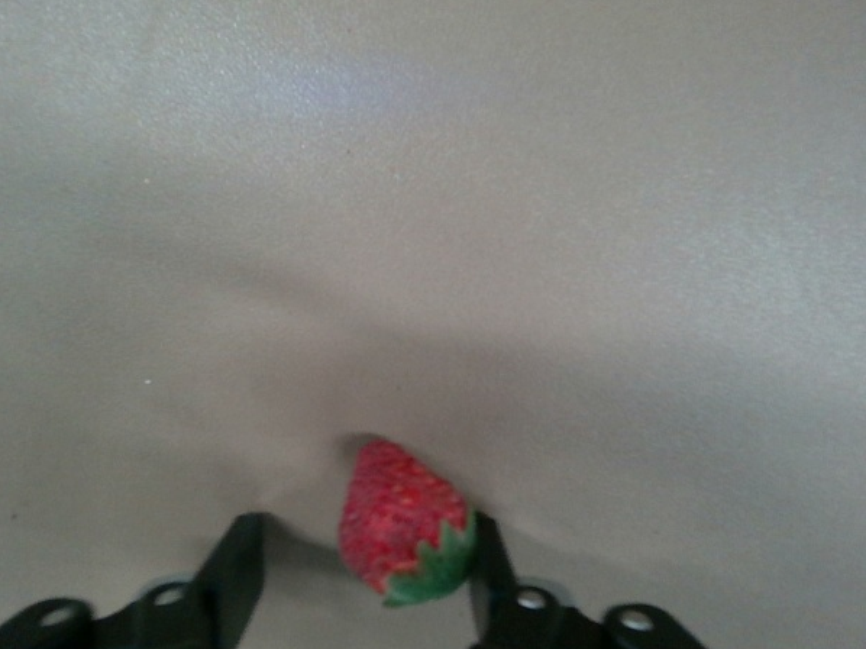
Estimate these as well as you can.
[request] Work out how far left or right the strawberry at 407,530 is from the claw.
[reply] right: 1.1 cm
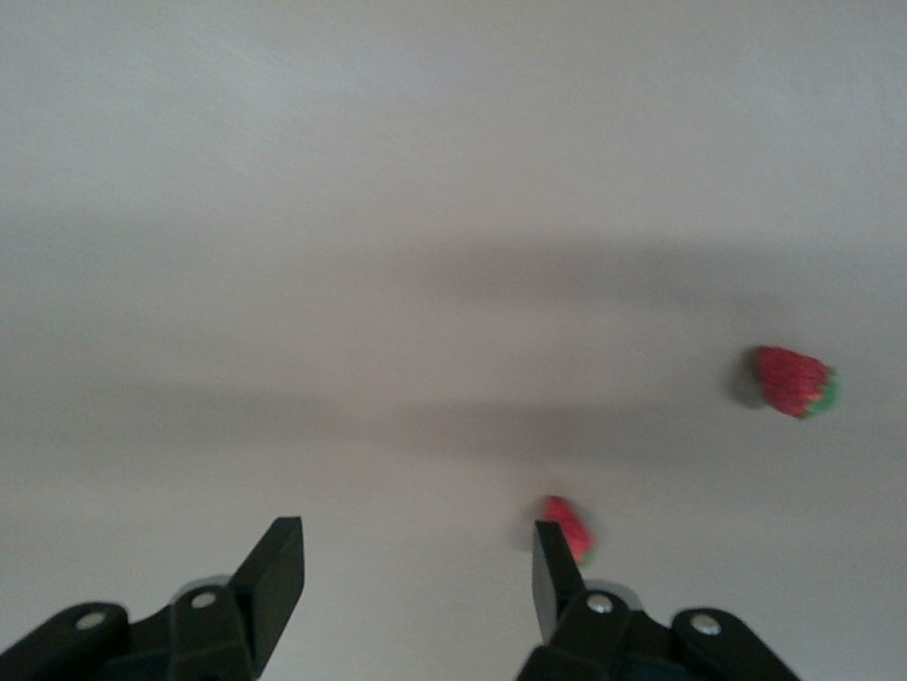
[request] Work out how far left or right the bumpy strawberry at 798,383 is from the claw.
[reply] right: 18.0 cm
